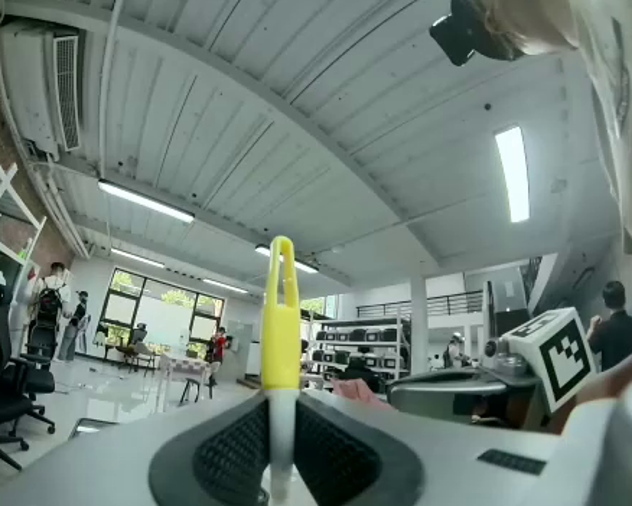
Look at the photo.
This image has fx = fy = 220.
Query: As seen in the photo, which lies farther from the camera: the point at (433, 192) or the point at (241, 378)? Use a full sentence.
Result: From the camera's viewpoint, the farther of the point at (433, 192) and the point at (241, 378) is the point at (241, 378).
Query: Compare the depth of the point at (149, 212) and the point at (323, 375); which is closer to the camera? Use a full sentence.
Result: In the depth comparison of the point at (149, 212) and the point at (323, 375), the closer one is the point at (149, 212).
Query: Depth estimate for the point at (306, 88), please. Measure in m. Use a full sentence.
Result: The z-distance from the camera to the point at (306, 88) is 1.52 m.
Query: What's the distance to the point at (240, 346) from the camera position (m)? Use a full sentence.
Result: Relative to the camera, the point at (240, 346) sits at a depth of 5.59 m.
Query: I want to know how far the point at (97, 134) is from the camera. Measure in m. Use a full sentence.
Result: The depth at the point at (97, 134) is 1.56 m.
Query: How far from the point at (240, 346) is the point at (306, 88) (m)? Use a full sentence.
Result: Measured point to point, the point at (306, 88) and the point at (240, 346) are 6.05 m apart.
